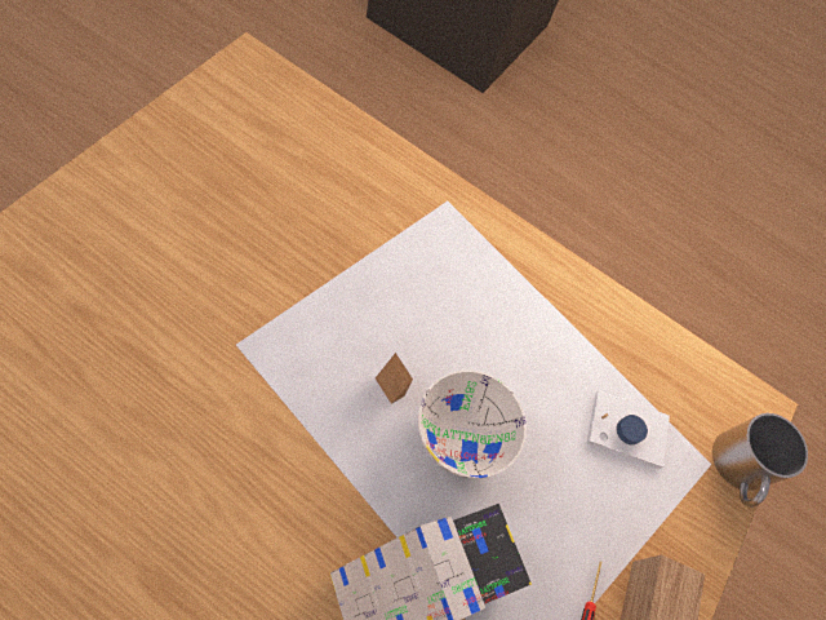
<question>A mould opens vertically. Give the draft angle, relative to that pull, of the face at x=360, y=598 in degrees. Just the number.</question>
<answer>24</answer>
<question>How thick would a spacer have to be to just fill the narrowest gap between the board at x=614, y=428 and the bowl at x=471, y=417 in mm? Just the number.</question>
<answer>117</answer>
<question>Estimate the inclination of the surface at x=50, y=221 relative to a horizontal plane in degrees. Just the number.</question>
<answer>0</answer>
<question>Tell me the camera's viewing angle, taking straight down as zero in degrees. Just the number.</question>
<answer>28</answer>
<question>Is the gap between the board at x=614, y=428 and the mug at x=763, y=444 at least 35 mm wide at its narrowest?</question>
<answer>Yep.</answer>
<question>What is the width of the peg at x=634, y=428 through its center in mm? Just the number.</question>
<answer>39</answer>
